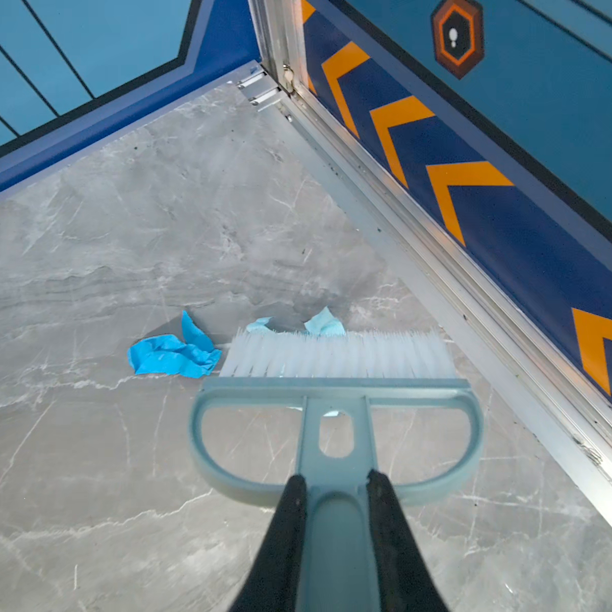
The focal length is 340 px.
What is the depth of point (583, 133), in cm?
19.0
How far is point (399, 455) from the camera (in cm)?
22.7
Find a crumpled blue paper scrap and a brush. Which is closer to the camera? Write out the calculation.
Crumpled blue paper scrap: at (172, 355), depth ~ 23.4 cm
Brush: at (337, 365), depth ~ 13.5 cm
Compare the depths: 13.5 < 23.4
Closer: brush
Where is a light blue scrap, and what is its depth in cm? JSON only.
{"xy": [325, 322], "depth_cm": 24.3}
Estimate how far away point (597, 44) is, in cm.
16.4
